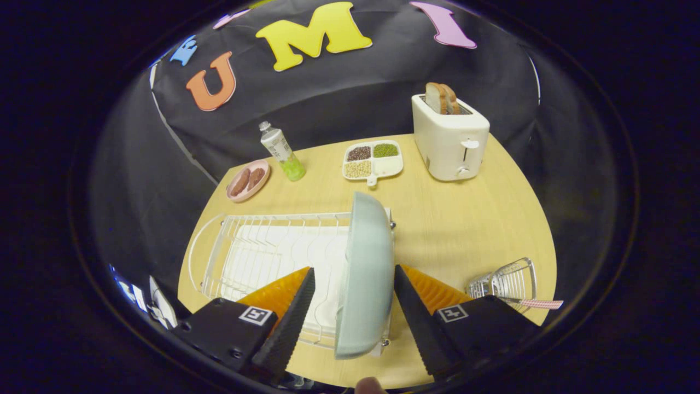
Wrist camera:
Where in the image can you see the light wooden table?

(465, 219)

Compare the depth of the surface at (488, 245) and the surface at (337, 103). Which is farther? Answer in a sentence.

From the camera's viewpoint, the farther of the surface at (488, 245) and the surface at (337, 103) is the surface at (337, 103).

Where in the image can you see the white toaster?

(449, 139)

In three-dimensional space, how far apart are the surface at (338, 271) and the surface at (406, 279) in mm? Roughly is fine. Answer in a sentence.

The 3D distance between the surface at (338, 271) and the surface at (406, 279) comes to 199 mm.

